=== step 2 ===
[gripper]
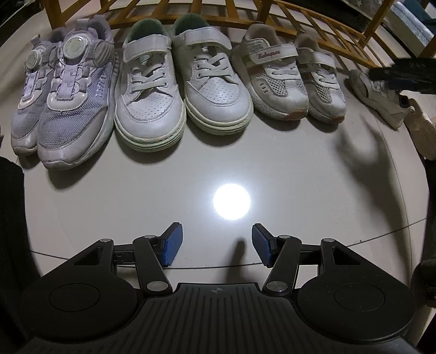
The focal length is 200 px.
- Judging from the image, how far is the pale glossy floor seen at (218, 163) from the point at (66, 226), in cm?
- 17.7 cm
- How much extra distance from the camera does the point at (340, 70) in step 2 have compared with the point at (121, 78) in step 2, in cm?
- 13.1 cm
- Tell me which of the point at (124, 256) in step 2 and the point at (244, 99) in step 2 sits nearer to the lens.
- the point at (124, 256) in step 2
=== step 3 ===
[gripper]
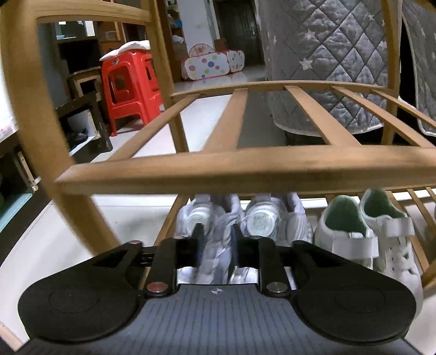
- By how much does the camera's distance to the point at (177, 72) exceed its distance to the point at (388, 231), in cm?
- 325.9 cm
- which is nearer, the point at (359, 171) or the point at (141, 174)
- the point at (359, 171)
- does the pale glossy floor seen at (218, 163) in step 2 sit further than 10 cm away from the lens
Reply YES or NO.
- YES
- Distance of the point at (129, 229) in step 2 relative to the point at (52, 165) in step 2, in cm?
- 9.9 cm
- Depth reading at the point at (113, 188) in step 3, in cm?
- 9.3 cm
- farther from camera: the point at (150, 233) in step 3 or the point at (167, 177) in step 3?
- the point at (150, 233) in step 3
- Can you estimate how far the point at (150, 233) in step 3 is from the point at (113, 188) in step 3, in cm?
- 31.5 cm
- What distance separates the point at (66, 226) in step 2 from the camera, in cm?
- 16.6 cm
